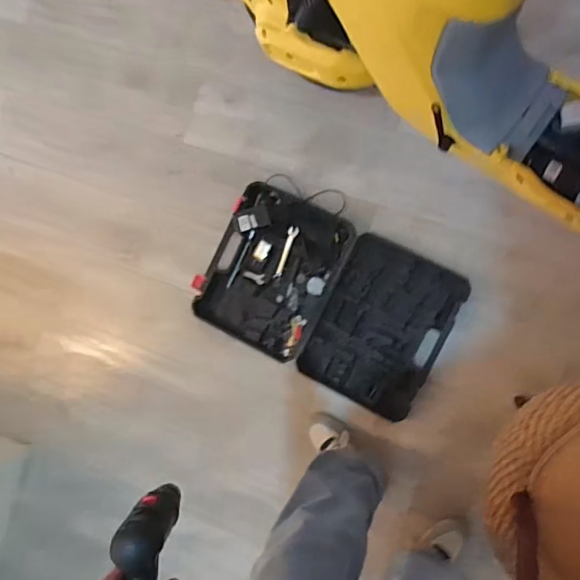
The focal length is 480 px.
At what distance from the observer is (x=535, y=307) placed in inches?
45.69

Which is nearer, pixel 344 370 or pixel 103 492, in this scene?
pixel 344 370

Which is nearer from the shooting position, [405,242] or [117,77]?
[405,242]

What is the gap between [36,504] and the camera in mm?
1436

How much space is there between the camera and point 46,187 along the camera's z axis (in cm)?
159.6

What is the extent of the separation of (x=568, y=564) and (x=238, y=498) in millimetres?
955

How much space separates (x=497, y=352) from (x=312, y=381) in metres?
0.49

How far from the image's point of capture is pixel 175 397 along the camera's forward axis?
1.53m

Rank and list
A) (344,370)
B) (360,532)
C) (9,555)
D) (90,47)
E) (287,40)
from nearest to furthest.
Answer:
(360,532) < (287,40) < (344,370) < (9,555) < (90,47)

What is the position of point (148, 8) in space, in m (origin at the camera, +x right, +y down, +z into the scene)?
(-0.398, -0.808, 1.562)

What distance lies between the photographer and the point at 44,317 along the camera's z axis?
59.19 inches

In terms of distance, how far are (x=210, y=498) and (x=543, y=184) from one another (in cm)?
127.0

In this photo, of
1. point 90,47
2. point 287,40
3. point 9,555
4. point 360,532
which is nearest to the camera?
point 360,532

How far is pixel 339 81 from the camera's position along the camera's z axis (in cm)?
111.1

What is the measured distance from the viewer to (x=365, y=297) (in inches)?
49.67

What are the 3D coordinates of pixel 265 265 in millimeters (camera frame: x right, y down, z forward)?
(-59, -61, 1335)

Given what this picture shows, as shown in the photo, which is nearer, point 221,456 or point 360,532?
point 360,532

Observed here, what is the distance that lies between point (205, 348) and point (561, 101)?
113.2cm

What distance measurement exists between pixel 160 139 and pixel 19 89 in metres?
0.44

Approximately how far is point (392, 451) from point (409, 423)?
0.289 feet

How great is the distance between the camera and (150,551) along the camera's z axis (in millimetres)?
498

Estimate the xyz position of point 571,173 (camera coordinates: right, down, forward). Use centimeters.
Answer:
(57.0, -23.4, 93.7)

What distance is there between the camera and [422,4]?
80.3 centimetres
